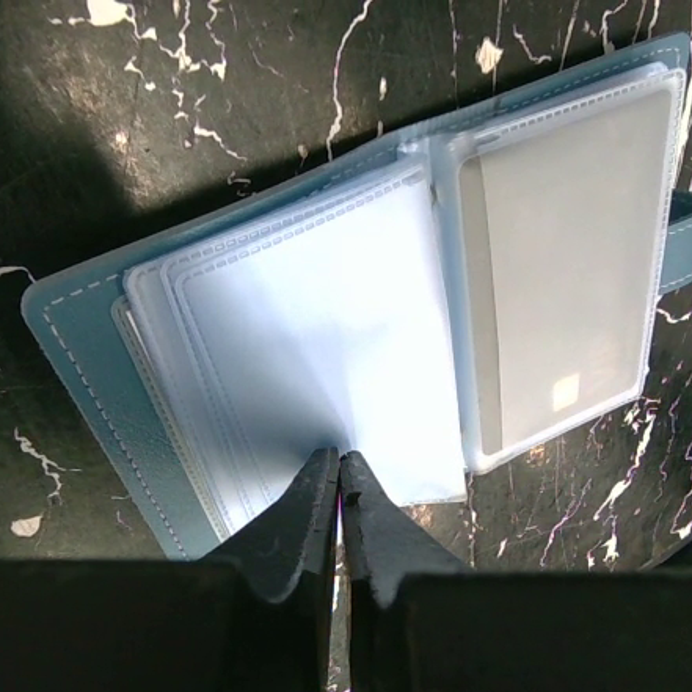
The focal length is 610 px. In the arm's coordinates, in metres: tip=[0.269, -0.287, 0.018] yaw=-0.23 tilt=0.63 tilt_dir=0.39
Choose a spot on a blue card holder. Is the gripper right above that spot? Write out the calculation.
Blue card holder: at (79, 314)
Spot straight below the gripper: (320, 444)
Offset right in the picture ≈ -0.050 m
Offset up in the picture ≈ 0.049 m
Picture right, in the arm's axes = (cos(yaw), sin(yaw)) = (cos(-0.23), sin(-0.23)) = (0.974, -0.228)
Picture up, in the arm's axes = (-sin(yaw), cos(yaw)) = (0.228, 0.974)
Move = offset right × picture right + offset up × picture up = -0.050 × (0.974, -0.228) + 0.049 × (0.228, 0.974) = (-0.038, 0.059) m
Goal = tip + move = (0.269, -0.287) + (-0.038, 0.059) = (0.231, -0.228) m
Distance to move = √((-0.038)² + 0.059²) = 0.070 m
Lined up (within 0.02 m)? 0.070 ≥ 0.02, so no
